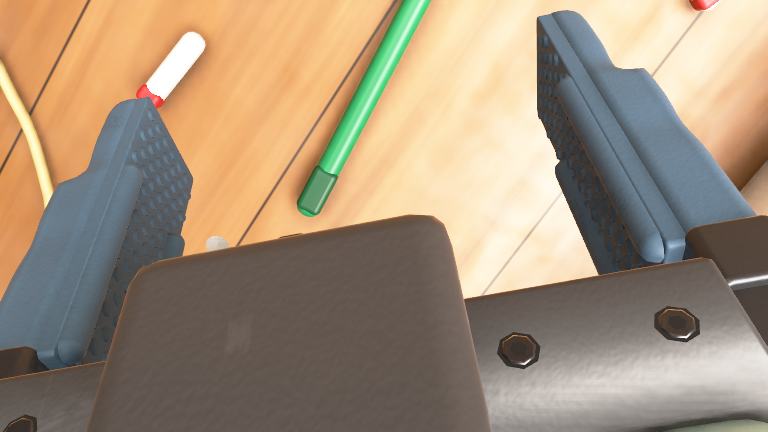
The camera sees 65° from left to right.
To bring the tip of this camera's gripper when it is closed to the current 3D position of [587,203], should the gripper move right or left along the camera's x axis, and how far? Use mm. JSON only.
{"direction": "right", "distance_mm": 51}

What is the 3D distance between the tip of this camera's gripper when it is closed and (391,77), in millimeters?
141

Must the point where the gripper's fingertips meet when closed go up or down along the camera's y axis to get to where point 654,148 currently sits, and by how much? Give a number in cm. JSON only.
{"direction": "down", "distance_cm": 1.8}

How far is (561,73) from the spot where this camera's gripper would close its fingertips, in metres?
0.053

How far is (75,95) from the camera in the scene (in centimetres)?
29.7

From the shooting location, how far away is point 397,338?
4.7 cm

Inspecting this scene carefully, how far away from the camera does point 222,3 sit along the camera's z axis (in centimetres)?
28.4

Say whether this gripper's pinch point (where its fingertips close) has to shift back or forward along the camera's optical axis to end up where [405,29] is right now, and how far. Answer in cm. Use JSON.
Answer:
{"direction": "forward", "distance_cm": 11.9}

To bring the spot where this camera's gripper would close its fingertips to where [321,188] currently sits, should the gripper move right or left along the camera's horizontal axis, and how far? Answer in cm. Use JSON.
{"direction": "left", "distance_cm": 2.2}

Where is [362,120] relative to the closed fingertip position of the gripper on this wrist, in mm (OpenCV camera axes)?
(-2, -16, 130)

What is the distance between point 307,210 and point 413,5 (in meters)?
0.108

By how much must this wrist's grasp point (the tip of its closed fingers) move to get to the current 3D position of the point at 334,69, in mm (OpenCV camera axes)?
(-15, -41, 135)

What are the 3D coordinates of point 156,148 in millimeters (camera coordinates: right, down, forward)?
(-55, -16, 147)

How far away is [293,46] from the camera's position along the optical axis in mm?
288

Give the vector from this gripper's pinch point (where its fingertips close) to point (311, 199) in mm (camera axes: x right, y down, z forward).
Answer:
(-27, 21, 139)

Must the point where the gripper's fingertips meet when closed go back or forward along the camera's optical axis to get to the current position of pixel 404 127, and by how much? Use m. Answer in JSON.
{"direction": "forward", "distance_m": 0.141}

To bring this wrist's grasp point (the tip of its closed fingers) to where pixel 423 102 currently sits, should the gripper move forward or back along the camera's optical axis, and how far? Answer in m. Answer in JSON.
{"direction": "forward", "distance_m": 0.137}

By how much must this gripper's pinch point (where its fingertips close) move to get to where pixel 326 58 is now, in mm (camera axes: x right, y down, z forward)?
(-19, -46, 134)
